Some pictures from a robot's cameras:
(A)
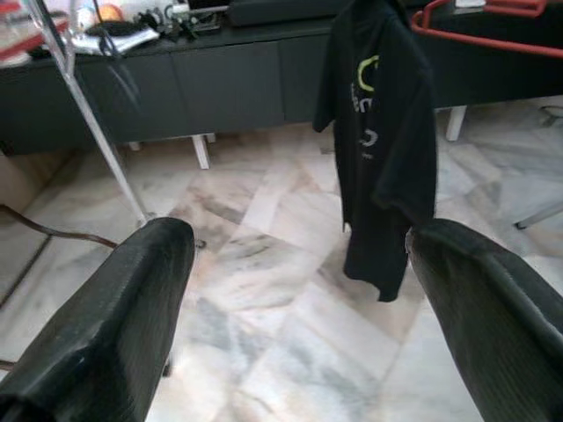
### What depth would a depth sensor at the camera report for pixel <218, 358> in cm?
87.5 cm.

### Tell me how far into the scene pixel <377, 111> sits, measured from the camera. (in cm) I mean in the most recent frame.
58.6 cm.

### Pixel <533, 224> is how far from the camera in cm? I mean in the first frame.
110.1 cm.

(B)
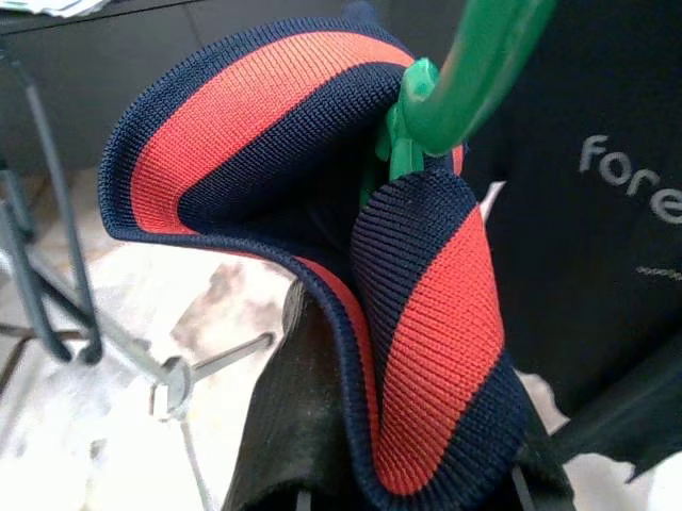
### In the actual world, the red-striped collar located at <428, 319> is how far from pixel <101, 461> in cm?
95.9 cm.

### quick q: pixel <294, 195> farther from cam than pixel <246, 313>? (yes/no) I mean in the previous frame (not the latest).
Yes.

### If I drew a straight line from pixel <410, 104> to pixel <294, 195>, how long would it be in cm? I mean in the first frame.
81.9 cm.

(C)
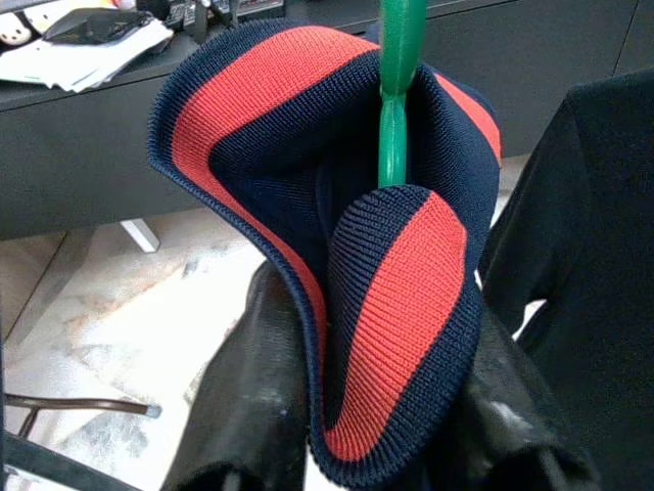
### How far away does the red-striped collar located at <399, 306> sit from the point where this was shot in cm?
5.8 cm.

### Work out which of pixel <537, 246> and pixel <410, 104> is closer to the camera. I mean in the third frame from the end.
Pixel <410, 104>.

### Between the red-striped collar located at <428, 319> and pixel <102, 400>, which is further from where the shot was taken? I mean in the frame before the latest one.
Pixel <102, 400>.

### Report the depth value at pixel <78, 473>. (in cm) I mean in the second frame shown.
79.3 cm.

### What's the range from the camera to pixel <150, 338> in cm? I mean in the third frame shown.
96.3 cm.

